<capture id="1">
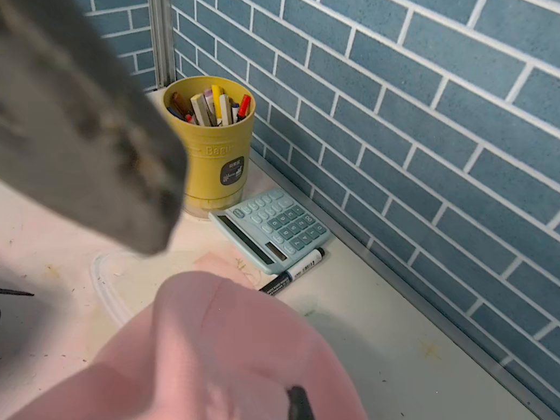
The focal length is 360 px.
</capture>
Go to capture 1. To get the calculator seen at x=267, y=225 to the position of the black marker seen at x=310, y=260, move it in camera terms 2.3 in to the right, 1.7 in down and 0.8 in back.
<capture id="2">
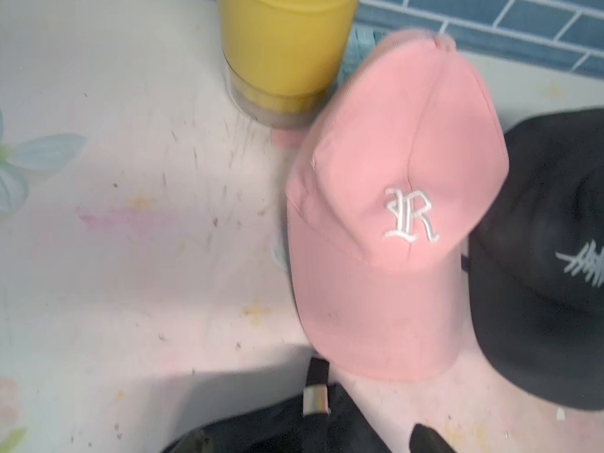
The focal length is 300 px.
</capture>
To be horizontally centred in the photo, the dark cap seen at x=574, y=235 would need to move left.
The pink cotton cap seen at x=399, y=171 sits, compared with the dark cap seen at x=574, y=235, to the left in the photo.
